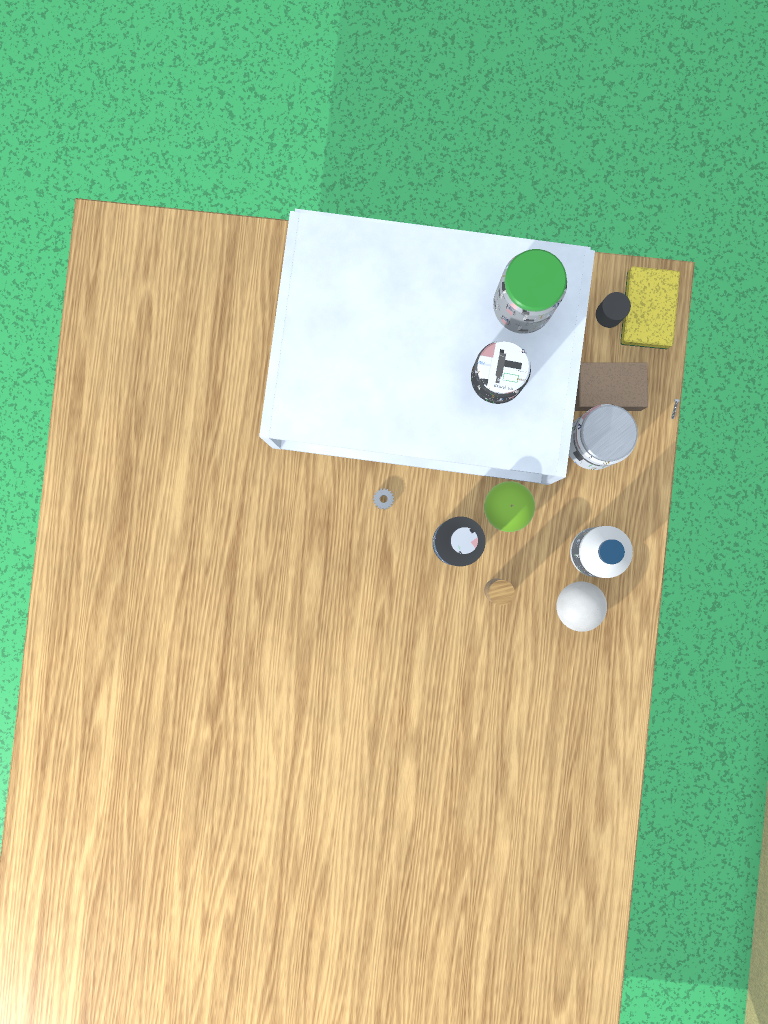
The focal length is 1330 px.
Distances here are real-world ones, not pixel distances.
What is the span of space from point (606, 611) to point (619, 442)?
0.227 meters

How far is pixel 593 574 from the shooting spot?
5.356ft

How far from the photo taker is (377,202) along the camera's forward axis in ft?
7.916

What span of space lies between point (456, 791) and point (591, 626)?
278mm

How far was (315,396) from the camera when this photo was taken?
156.4 cm

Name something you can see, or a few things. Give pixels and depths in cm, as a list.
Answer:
- jar [500, 371]: 146.6 cm

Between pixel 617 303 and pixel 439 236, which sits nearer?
pixel 439 236

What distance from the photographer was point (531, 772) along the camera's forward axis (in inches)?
67.71

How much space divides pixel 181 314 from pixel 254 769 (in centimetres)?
60.2

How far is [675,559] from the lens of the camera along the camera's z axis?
2388 mm

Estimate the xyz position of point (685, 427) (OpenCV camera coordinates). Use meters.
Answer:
(0.544, -0.152, 2.396)

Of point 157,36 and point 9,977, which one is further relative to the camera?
point 157,36

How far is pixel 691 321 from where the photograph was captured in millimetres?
2402

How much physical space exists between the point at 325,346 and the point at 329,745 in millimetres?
522

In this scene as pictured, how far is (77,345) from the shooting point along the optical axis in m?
1.742

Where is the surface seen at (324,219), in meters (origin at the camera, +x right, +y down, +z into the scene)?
(-0.070, -0.346, 1.571)

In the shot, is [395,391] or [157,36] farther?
[157,36]

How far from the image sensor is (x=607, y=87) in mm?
2417
